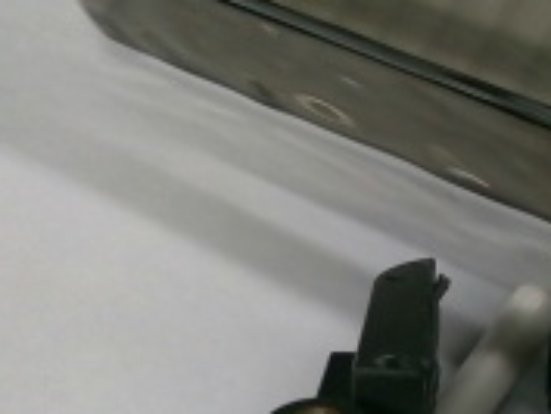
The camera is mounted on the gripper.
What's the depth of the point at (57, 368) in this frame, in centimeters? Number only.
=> 12.4
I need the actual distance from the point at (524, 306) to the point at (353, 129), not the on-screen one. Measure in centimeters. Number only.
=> 4.7
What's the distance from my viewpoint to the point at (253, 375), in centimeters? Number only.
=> 11.6
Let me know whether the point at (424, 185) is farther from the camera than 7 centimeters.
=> Yep
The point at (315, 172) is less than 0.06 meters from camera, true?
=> Nope
